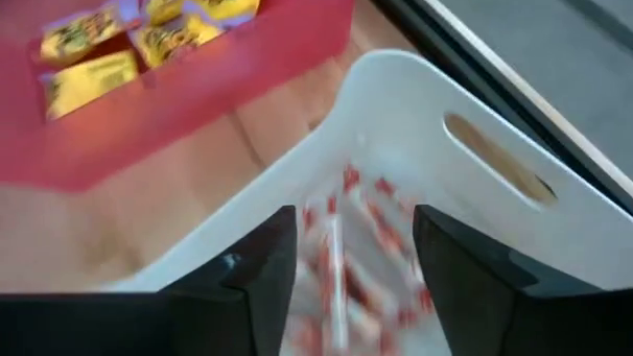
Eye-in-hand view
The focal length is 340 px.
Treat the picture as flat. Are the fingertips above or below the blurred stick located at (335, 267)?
above
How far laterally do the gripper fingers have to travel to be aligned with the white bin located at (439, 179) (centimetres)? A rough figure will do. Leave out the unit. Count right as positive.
5
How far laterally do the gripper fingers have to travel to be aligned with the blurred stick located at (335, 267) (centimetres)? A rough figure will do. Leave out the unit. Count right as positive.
-1
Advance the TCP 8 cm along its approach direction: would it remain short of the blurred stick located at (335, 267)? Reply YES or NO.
NO
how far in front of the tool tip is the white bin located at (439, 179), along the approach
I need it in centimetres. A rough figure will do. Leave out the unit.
8
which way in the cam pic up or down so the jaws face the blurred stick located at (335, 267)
down
